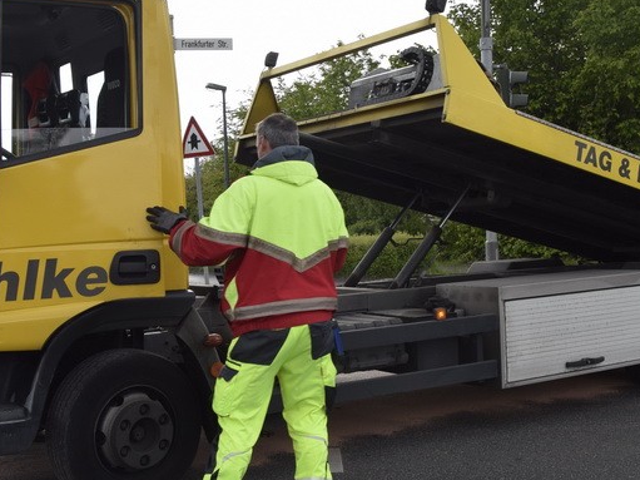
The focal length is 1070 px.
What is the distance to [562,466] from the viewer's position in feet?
18.4

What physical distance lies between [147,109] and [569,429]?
3325mm

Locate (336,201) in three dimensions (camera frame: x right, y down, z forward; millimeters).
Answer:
(74, -173, 4788)

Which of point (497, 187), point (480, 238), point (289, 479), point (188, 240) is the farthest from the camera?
point (480, 238)

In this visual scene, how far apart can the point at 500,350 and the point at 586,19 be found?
13175mm

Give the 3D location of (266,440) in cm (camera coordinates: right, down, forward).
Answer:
(-32, 121, 642)

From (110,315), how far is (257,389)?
2.74 feet

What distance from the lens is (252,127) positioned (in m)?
7.43

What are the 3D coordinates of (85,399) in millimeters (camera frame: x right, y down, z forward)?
(-1021, 696, 4708)

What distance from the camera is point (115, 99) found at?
4.90m

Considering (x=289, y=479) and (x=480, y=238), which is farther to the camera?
(x=480, y=238)

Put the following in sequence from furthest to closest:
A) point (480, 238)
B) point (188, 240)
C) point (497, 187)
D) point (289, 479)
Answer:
point (480, 238), point (497, 187), point (289, 479), point (188, 240)

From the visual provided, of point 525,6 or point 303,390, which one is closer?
point 303,390

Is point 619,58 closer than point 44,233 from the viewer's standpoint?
No

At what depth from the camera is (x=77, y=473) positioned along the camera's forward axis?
4.72 metres

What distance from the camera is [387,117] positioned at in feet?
20.5

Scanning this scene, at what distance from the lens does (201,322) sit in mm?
5130

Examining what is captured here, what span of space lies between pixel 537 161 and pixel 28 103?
303cm

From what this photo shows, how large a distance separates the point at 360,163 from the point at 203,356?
258cm

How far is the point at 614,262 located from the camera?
27.6 ft

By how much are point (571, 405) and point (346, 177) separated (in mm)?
2252

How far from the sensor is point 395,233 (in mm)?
7914

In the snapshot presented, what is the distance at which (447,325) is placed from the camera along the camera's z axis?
6.22 metres
